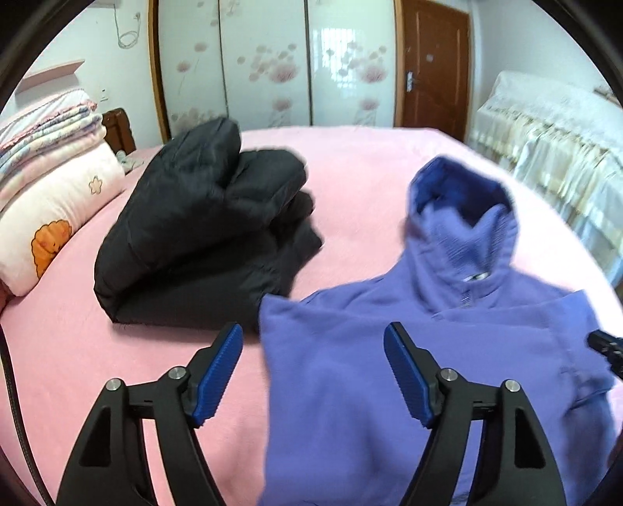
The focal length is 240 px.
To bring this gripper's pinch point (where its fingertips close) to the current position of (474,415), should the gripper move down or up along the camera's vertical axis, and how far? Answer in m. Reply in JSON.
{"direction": "down", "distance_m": 0.018}

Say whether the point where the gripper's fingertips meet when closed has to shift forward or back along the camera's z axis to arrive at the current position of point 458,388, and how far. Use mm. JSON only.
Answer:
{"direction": "back", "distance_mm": 72}

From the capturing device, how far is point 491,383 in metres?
0.17

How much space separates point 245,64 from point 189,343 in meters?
2.13

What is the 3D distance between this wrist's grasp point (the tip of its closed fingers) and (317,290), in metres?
0.17

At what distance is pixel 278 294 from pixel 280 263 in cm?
3.6

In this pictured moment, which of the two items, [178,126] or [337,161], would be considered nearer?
[337,161]

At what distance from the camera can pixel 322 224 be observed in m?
0.41

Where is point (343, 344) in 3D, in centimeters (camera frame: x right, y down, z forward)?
(3.3, 8.0, 22.3)

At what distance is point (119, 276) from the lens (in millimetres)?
198

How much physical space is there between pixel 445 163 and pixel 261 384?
16.28 inches

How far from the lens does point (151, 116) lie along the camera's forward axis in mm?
1530

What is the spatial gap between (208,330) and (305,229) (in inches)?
7.52

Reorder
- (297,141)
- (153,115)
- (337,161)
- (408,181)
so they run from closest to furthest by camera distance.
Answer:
(408,181), (337,161), (297,141), (153,115)

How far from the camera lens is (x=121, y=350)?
227mm

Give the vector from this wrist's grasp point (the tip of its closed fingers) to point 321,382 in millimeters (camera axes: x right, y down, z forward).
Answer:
(10, 72, 63)

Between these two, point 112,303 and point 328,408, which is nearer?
point 328,408

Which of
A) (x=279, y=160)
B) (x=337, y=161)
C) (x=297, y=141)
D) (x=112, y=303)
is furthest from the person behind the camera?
(x=297, y=141)

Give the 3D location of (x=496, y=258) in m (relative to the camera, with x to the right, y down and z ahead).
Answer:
(0.267, -0.007, 0.266)

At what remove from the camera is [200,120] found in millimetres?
1753

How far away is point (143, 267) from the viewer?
0.20 meters

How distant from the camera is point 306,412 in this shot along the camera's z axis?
171mm

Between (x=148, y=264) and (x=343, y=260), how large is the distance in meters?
0.25

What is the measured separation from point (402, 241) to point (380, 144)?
70.2cm

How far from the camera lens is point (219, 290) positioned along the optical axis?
22.2cm

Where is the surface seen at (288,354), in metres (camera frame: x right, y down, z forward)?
(-0.019, 0.079, 0.196)
